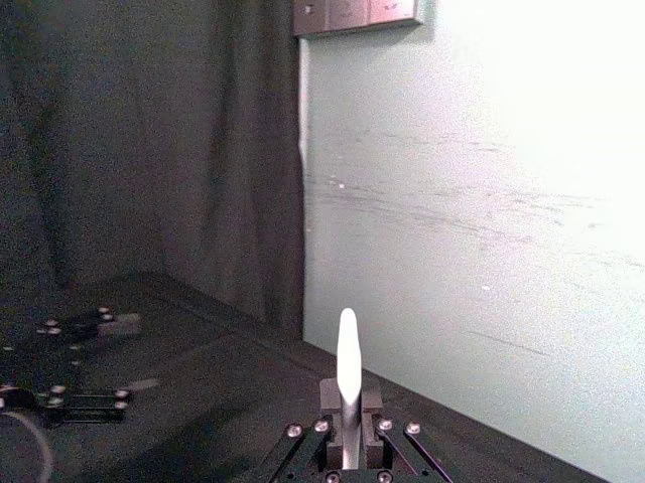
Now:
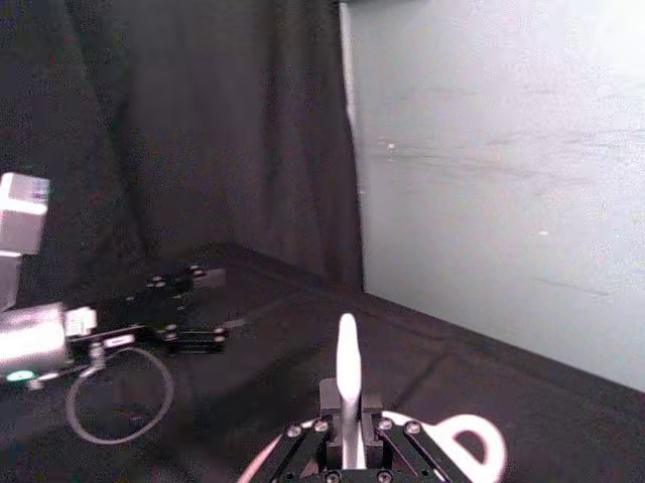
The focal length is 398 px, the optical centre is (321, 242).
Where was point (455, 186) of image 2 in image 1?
[402, 233]
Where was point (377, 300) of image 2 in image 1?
[315, 350]
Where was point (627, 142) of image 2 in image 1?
[566, 207]
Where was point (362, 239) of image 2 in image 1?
[304, 279]
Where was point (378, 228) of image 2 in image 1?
[321, 269]
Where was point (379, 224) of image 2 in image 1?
[323, 265]
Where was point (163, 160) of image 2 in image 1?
[90, 176]
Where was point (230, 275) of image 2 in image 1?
[151, 315]
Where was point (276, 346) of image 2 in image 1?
[196, 403]
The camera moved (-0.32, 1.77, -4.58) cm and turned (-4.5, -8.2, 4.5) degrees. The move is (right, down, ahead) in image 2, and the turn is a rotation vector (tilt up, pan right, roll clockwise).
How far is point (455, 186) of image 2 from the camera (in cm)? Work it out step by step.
Match in image 1: (402, 233)
Lens distortion: small
Corrected for the turn = (402, 233) rotated by (4.5, 8.2, -4.5) degrees = (462, 192)
Parallax in x = 462 − 455 = 7 px, too small to triangulate
Depth by eye ≈ 79.1 cm
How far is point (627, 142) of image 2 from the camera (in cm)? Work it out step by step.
Match in image 1: (566, 207)
Lens distortion: small
Corrected for the turn = (566, 207) rotated by (4.5, 8.2, -4.5) degrees = (651, 146)
Parallax in x = 651 − 627 = 24 px
Pixels from centre = 651 − 321 = 330 px
Depth = (focal length × move right − pixels from centre × move ahead) / parallax = (398 × (-0.32) − 330 × (-4.58)) / 24 = (-127.36 − (-1511.4)) / 24 = 1384.04 / 24 = 57.7 cm
